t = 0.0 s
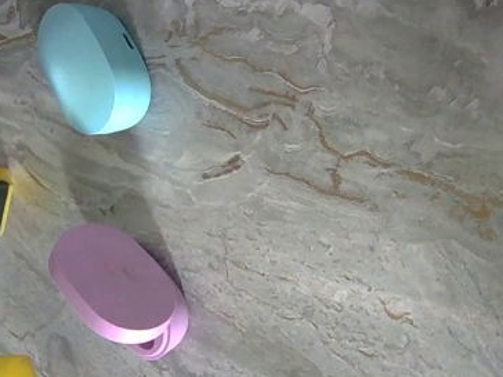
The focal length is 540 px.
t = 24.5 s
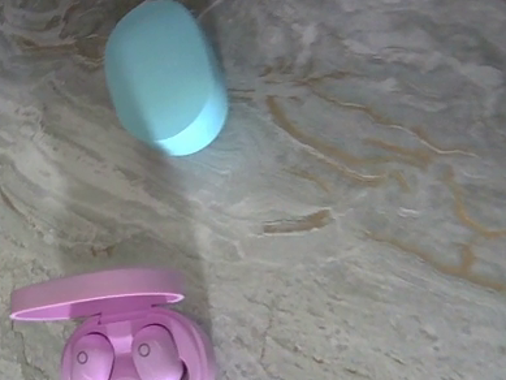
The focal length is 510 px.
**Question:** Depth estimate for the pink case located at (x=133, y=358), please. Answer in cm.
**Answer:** 17

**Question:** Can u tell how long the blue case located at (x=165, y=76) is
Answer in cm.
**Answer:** 6

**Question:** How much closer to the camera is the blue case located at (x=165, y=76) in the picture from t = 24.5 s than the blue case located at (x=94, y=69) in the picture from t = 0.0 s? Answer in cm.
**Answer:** 4

